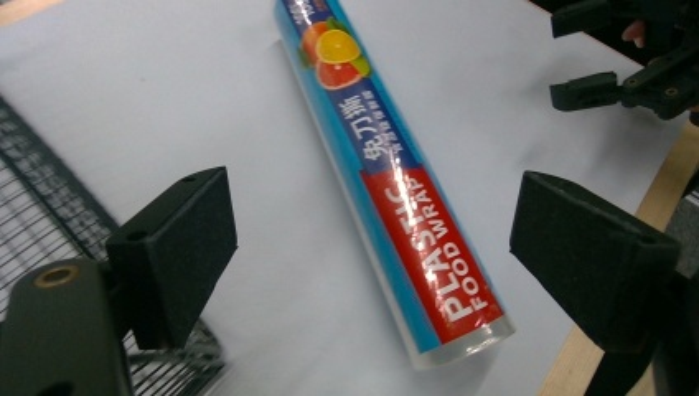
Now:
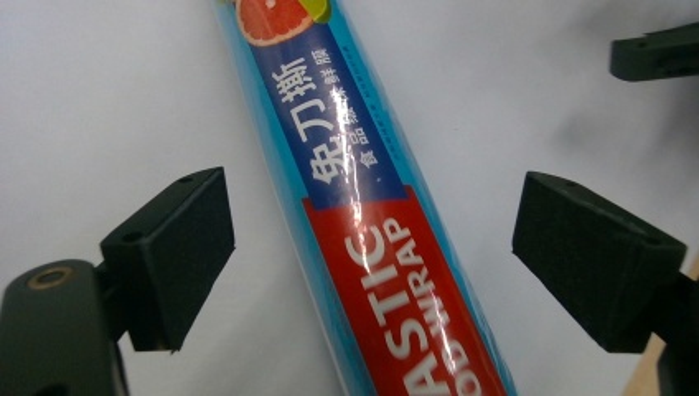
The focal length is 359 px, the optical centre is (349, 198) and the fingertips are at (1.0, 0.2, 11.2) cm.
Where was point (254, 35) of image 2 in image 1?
[328, 84]
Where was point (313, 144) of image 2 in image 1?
[365, 140]
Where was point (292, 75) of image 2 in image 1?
[352, 104]
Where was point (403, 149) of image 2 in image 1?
[417, 145]
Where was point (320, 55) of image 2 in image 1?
[367, 94]
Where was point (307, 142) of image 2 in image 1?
[361, 139]
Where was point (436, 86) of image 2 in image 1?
[436, 120]
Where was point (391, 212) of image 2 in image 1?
[411, 174]
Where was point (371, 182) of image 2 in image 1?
[400, 159]
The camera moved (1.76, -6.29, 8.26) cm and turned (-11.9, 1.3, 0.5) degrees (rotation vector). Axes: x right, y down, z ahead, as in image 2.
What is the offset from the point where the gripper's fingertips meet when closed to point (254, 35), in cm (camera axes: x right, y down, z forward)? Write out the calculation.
In image 1: (328, 84)
Lens distortion: small
Corrected for the turn = (328, 84) rotated by (11.9, -1.3, -0.5) degrees = (316, -5)
Disparity in x = 316 - 254 = 62 px
Pixels from centre = 316 - 349 = -33 px
Depth = (focal length * move right - pixels from centre * move ahead) / disparity = (359 * 1.76 - (-33) * 8.26) / 62 = (631.84 - (-272.58)) / 62 = 904.42 / 62 = 14.6 cm
Right of the camera = (x - centre x) * depth / focal length = (254 - 349) * 14.6 / 359 = -3.9 cm
Down from the camera = (y - centre y) * depth / focal length = (35 - 198) * 14.6 / 359 = -6.6 cm
Offset = (right, down, depth) - fingertips = (-3.9, -6.6, 14.6) - (1.0, 0.2, 11.2) = (-4.9, -6.8, 3.4) cm
Would closing now pinch that exact spot? no
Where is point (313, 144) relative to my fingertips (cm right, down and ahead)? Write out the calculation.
In image 1: (365, 140)
Lens distortion: small
Corrected for the turn = (365, 140) rotated by (11.9, -1.3, -0.5) degrees = (357, 60)
Disparity in y = 60 - 144 = -84 px
Pixels from centre = 60 - 198 = -138 px
Depth = (focal length * move down - pixels from centre * move ahead) / disparity = (359 * (-6.29) - (-138) * 8.26) / (-84) = (-2258.11 - (-1139.88)) / (-84) = -1118.23 / (-84) = 13.3 cm
Right of the camera = (x - centre x) * depth / focal length = (313 - 349) * 13.3 / 359 = -1.3 cm
Down from the camera = (y - centre y) * depth / focal length = (144 - 198) * 13.3 / 359 = -2.0 cm
Offset = (right, down, depth) - fingertips = (-1.3, -2.0, 13.3) - (1.0, 0.2, 11.2) = (-2.3, -2.2, 2.1) cm
Would closing now pinch that exact spot? no
